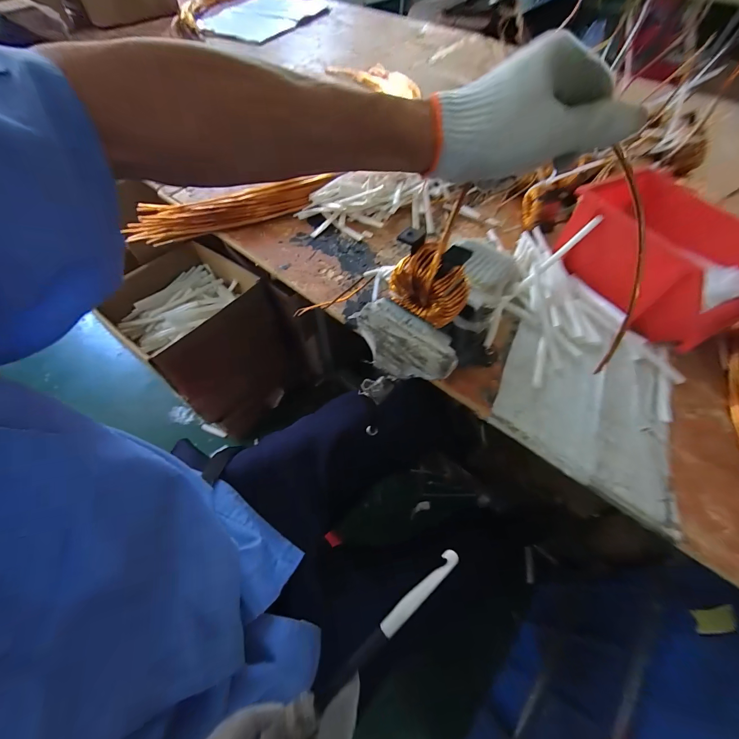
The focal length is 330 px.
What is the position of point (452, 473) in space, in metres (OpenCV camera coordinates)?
(0.293, 0.364, 1.162)

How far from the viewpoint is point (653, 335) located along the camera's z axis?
1.480 ft

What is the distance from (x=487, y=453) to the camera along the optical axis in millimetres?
1013

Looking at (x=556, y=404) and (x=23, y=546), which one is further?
(x=556, y=404)

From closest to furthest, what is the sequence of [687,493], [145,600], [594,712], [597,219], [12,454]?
[12,454], [145,600], [687,493], [597,219], [594,712]

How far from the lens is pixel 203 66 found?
212mm

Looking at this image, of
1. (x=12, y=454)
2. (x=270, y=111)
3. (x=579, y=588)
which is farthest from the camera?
(x=579, y=588)

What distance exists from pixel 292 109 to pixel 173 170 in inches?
3.94

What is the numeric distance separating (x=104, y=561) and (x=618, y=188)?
2.339 feet

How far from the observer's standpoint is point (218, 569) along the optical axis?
0.33 meters

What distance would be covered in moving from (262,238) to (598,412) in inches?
23.02

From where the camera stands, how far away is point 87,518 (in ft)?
0.76

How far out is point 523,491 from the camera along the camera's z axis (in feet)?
3.41

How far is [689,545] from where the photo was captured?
1.110 feet

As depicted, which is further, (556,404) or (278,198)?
(278,198)

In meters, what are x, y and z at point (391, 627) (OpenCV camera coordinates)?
(0.016, 0.184, 0.235)

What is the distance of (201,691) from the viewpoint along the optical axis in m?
0.28

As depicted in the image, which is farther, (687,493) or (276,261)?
(276,261)

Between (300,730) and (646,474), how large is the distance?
0.41 metres

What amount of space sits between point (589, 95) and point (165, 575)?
0.50 metres

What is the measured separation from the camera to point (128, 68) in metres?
0.21

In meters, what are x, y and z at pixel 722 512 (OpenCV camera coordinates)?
(0.380, 0.154, 0.356)

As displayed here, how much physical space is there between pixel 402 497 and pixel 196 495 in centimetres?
92.1
